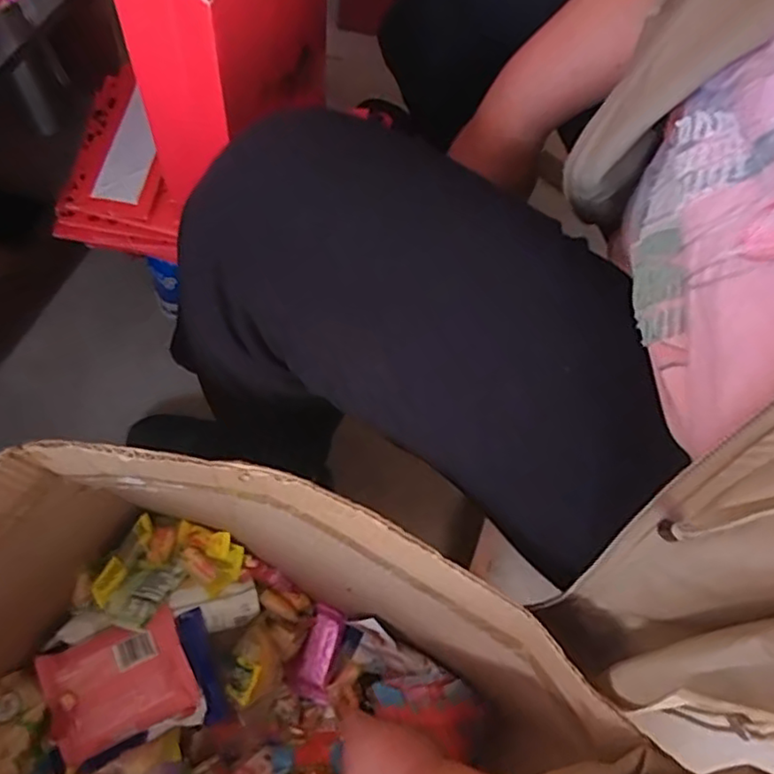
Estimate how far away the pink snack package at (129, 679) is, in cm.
61.9
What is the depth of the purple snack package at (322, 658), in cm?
68.8
